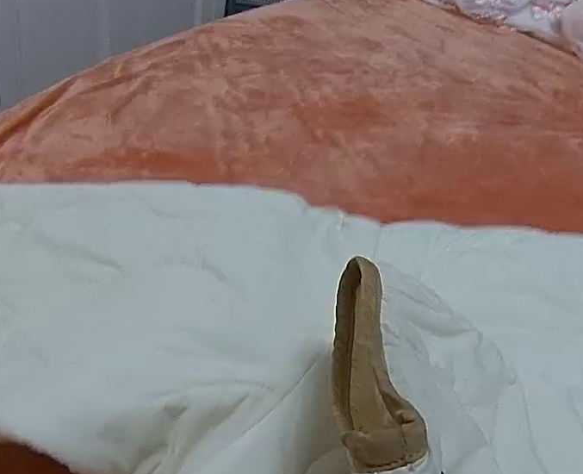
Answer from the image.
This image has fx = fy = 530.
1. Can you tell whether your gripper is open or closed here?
No, I can't tell, because no gripper fingers are clearly visible in this view.
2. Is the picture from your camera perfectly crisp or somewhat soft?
The picture is somewhat soft, with fine detail smoothed out.
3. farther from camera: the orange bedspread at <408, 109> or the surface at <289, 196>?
the orange bedspread at <408, 109>
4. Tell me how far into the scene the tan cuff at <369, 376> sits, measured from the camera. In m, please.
approx. 0.103 metres
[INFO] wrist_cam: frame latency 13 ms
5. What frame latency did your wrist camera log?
The logged frame latency was 13 ms.
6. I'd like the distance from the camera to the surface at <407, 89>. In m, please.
approx. 0.554 metres
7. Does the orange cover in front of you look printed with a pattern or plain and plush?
It looks plain and plush, with soft mottled shading in the pile.
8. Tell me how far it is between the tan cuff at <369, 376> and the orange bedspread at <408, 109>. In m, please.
approx. 0.446 metres
